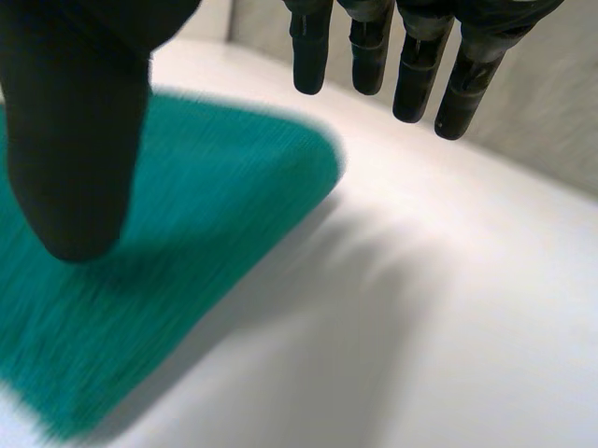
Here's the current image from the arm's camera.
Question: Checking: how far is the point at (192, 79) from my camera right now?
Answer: approximately 52.3 centimetres

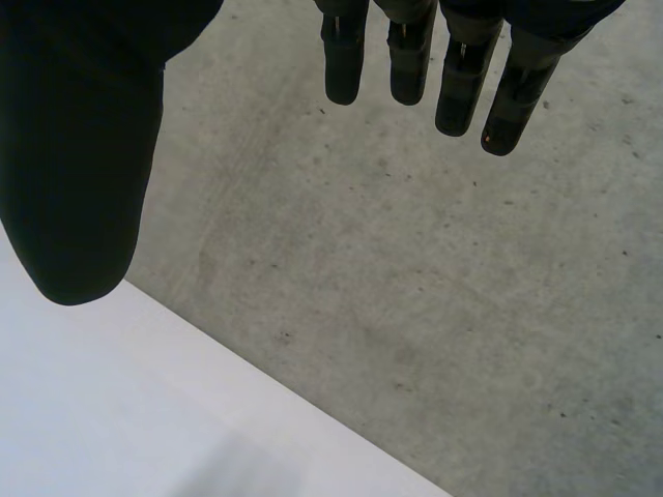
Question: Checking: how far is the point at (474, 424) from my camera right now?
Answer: approximately 64.8 centimetres

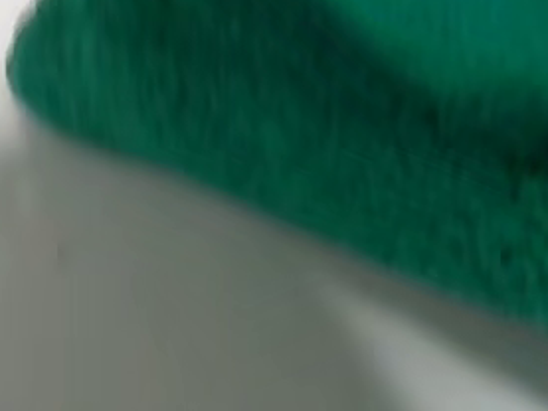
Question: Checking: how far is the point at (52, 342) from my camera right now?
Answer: approximately 20.6 centimetres

